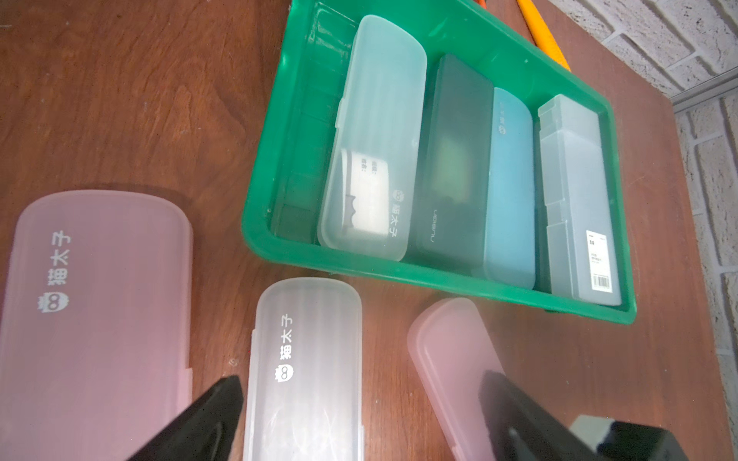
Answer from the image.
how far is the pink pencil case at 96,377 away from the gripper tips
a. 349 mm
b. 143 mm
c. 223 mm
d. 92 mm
b
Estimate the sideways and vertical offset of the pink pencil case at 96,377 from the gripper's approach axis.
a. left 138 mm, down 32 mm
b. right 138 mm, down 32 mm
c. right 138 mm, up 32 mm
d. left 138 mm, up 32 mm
a
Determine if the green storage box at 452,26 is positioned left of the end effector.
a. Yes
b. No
b
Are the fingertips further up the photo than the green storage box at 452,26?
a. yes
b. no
b
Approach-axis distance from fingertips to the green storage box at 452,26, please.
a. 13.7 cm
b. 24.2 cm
b
